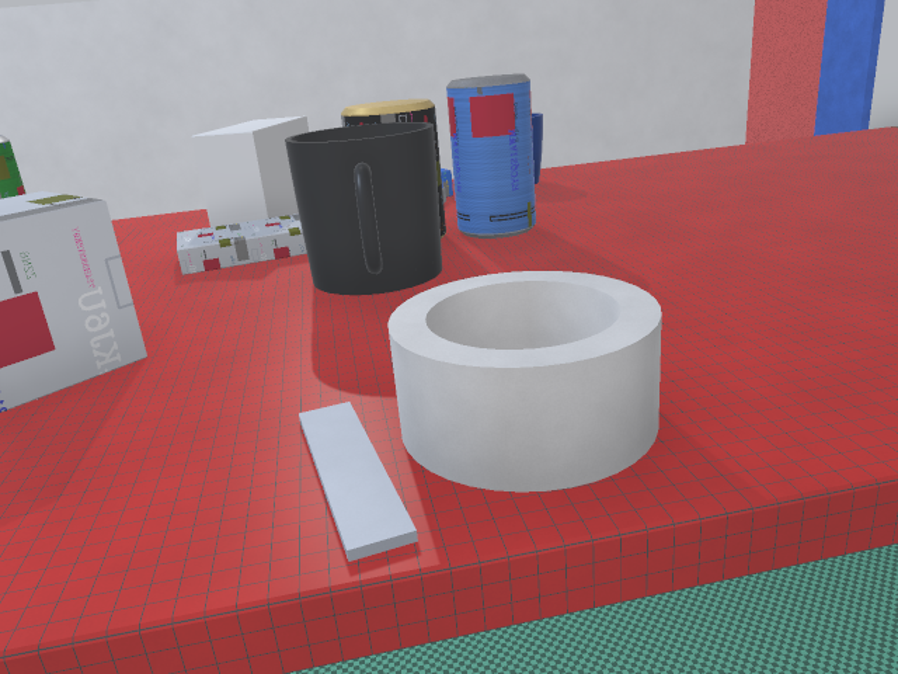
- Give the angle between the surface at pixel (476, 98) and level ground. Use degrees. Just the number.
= 90
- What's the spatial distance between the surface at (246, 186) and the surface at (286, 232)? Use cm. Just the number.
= 9.0
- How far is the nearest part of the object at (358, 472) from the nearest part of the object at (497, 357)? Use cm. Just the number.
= 1.3
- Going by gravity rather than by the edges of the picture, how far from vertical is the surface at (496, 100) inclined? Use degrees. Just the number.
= 0
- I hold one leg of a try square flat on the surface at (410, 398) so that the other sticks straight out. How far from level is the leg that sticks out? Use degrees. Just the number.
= 0
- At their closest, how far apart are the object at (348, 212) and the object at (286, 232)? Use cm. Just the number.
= 4.5
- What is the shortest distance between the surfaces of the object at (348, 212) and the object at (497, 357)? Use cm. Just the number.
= 10.7
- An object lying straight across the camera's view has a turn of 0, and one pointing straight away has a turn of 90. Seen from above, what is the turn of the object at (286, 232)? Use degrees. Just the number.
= 20
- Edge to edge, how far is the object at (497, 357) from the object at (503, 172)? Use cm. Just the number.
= 24.6
